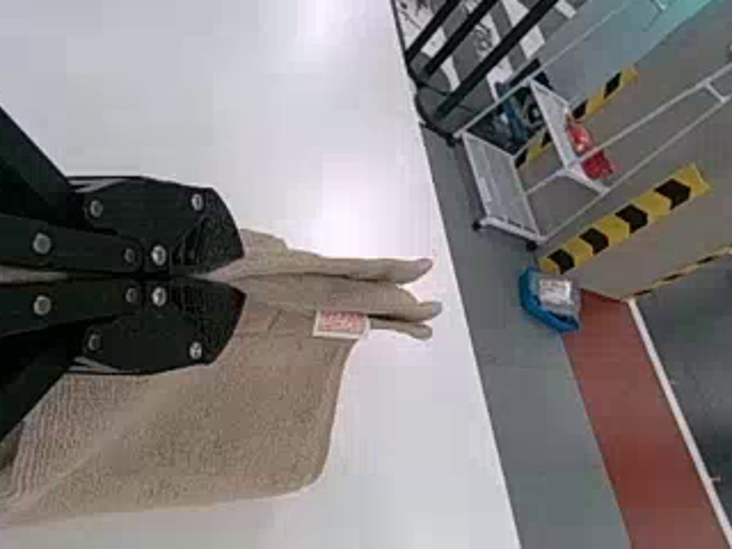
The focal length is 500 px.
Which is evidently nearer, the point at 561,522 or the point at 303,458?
the point at 303,458

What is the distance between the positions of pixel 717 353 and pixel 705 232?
62.63 inches

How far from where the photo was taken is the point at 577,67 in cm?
246.3

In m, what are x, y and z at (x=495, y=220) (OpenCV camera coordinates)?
(0.589, -0.244, 2.209)

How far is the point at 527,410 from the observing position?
71.58 inches

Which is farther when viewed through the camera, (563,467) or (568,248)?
(568,248)

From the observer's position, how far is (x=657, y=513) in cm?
197.9

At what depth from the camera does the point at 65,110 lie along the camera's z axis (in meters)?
0.392

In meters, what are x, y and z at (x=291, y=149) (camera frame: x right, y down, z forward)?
(-0.074, -0.127, 0.515)

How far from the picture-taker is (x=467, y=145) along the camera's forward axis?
241.9 centimetres

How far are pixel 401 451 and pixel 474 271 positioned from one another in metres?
1.711

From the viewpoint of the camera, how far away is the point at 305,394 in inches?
13.23

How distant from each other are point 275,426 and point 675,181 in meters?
2.116

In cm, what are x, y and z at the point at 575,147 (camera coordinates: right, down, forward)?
(89.9, -54.6, 205.0)

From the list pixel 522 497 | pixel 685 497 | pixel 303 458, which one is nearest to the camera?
pixel 303 458

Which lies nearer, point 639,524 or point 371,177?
point 371,177

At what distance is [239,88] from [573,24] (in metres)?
2.604

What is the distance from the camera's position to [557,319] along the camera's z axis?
2124 mm

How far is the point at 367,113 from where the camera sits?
0.629 metres

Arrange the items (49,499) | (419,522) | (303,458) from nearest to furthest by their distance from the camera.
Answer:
(49,499) → (303,458) → (419,522)

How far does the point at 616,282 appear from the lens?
8.366 feet

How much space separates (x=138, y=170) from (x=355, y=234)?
0.661 feet

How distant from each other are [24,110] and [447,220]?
184.5 centimetres
